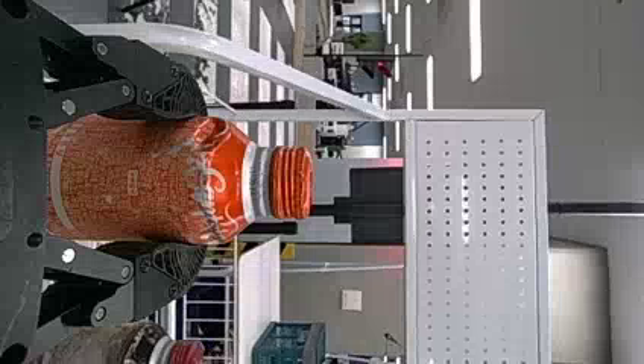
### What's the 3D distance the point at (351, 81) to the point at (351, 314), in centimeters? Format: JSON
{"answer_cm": 685.5}

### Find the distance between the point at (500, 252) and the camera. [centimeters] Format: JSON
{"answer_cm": 44.7}

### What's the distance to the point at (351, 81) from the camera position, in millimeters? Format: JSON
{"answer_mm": 8043}

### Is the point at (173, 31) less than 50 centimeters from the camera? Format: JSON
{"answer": true}

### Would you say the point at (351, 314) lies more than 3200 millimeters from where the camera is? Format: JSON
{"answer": false}

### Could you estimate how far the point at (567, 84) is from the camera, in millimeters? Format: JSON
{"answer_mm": 2319}

